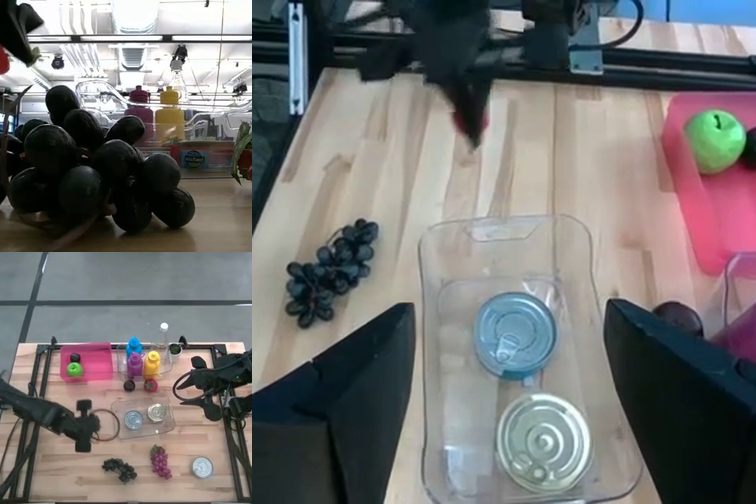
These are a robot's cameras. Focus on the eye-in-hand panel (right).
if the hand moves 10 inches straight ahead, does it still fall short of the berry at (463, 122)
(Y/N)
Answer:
Y.
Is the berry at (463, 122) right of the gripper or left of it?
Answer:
Left.
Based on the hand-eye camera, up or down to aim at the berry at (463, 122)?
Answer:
Up.
